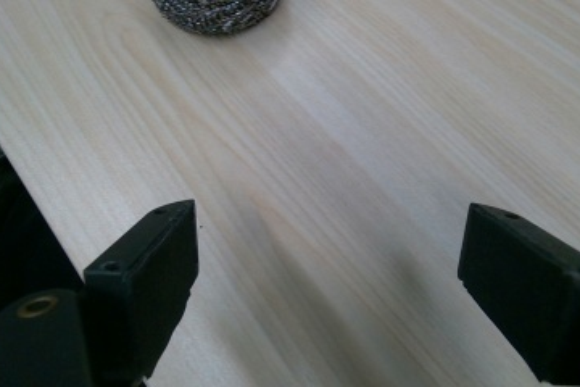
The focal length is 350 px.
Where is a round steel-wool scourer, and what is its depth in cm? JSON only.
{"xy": [205, 16], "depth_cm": 14.4}
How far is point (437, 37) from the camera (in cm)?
15.0
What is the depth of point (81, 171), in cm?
14.2
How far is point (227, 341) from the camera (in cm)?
12.1
